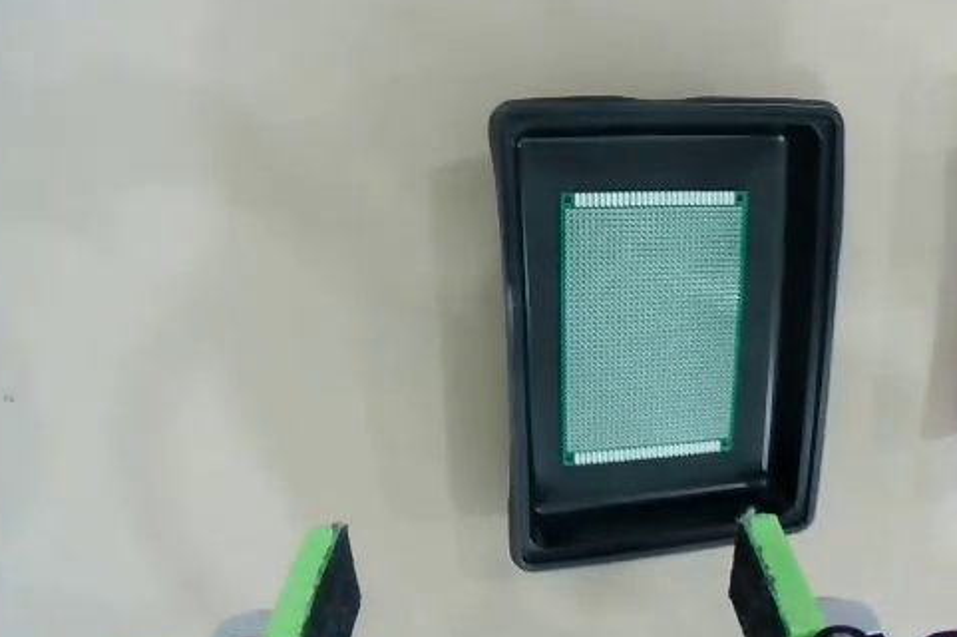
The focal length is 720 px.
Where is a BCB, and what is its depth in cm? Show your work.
Pixel: (651, 327)
Edge pixels: (562, 328), (743, 328)
Size in pixels = 743 - 562 = 181 px
Real size ≈ 8.1 cm
Distance = focal length · real size / size in pixels = 720 · 8.1 / 181 = 32.2 cm
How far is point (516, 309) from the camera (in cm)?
26.3
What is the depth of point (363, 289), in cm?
28.3
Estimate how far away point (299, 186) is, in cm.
26.8
